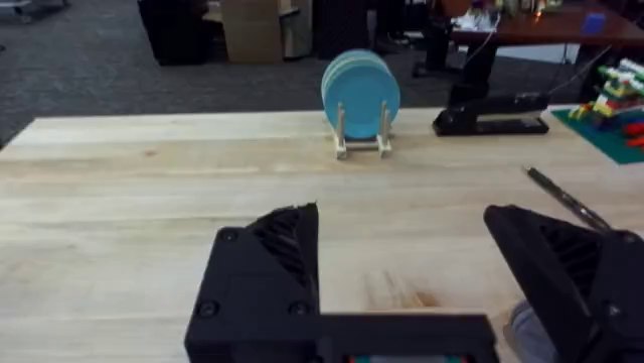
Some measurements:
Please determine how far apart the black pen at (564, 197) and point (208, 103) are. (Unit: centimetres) approx 249.5 cm
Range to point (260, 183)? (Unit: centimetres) Its depth is about 51.8 cm.
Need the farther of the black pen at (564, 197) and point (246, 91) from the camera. Point (246, 91) is the farther one.
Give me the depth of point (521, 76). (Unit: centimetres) Around 283.6 cm.
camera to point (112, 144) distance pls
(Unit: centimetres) Depth: 59.9 cm.
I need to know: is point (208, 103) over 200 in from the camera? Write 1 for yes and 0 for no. 0
